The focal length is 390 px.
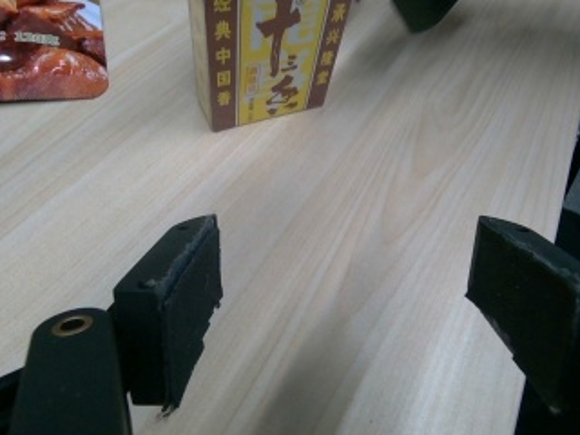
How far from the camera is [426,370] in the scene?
13.9 cm

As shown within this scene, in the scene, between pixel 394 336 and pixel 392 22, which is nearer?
pixel 394 336

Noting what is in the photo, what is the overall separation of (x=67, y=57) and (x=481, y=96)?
22.1 cm

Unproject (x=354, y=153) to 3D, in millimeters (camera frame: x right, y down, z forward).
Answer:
(31, -31, 189)

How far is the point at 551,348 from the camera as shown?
6.7cm

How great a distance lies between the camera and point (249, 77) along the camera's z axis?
0.17 metres

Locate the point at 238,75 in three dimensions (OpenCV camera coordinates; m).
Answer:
(-0.022, -0.060, 0.167)

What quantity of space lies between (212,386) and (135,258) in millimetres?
55

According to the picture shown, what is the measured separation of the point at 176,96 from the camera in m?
0.19

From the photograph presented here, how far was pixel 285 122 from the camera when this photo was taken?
0.638 feet

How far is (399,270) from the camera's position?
159mm

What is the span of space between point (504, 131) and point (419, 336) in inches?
5.26

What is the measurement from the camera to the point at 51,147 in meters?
0.17

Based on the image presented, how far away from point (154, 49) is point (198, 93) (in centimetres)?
4.3

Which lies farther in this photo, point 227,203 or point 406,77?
point 406,77

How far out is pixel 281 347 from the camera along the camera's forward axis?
0.14m

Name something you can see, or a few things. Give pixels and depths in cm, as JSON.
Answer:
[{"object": "box", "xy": [269, 55], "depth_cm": 16.6}]

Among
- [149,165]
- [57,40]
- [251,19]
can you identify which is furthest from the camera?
[57,40]
